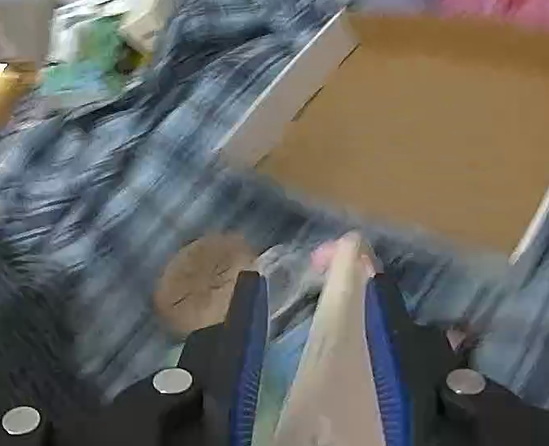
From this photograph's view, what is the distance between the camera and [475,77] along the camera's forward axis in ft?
1.14

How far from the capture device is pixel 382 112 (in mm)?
371

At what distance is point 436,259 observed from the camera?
256mm

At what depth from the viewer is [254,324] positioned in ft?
0.33

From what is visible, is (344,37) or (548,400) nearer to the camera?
(548,400)

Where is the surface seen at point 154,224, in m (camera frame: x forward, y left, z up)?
(0.415, 0.100, -0.003)

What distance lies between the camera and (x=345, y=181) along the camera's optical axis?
34.5cm

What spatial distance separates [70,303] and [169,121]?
20.3 cm

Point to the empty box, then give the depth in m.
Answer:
[440,143], 0.326 m

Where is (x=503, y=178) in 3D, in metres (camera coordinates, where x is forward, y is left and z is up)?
(0.285, -0.140, 0.024)

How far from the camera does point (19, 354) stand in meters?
0.37

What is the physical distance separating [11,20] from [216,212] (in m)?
1.51

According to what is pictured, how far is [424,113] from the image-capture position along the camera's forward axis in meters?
0.35

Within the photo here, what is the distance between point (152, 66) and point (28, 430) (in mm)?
491

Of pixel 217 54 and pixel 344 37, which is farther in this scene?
pixel 217 54

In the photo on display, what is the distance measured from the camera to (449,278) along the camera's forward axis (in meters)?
0.26

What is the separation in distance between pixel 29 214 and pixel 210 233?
0.26 metres

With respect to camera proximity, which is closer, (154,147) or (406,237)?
(406,237)
